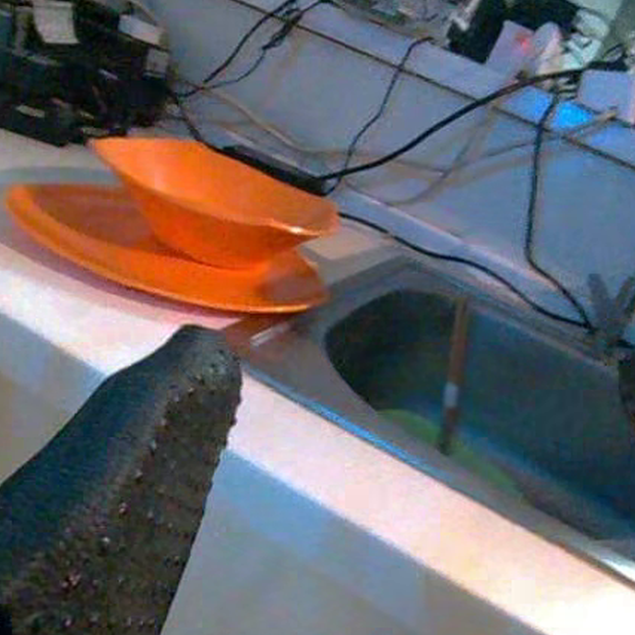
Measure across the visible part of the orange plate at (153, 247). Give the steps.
Real span ~ 22.9 cm
Opposite edges: (7, 195), (312, 304)
Apparent span = sqrt((312 - 7)**2 + (304 - 195)**2) = 324 px
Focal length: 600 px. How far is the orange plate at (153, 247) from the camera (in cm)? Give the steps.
Distance from the camera = focal length * real span / apparent span = 600 * 22.9 / 324 = 42.4 cm
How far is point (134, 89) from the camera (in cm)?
79.3
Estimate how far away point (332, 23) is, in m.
0.75
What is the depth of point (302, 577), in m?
0.31
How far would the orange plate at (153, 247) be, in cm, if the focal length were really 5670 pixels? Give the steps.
Distance from the camera = focal length * real span / apparent span = 5670 * 22.9 / 324 = 400.7 cm
